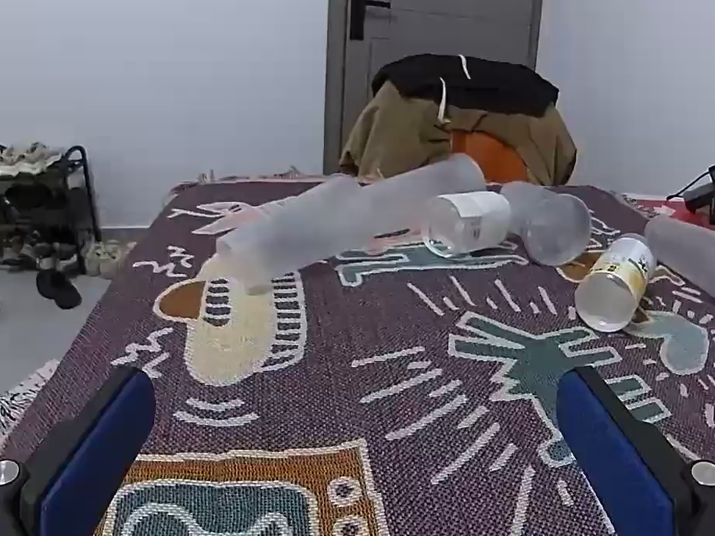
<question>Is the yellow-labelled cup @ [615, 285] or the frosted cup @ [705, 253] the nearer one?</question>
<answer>yellow-labelled cup</answer>
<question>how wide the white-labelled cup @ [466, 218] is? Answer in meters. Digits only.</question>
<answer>0.07</answer>
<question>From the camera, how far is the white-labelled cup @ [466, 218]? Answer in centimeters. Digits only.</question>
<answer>50</answer>
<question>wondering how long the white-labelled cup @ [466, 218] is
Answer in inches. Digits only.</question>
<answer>4</answer>
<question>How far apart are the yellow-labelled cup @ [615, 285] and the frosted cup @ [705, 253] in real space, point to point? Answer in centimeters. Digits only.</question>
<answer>18</answer>
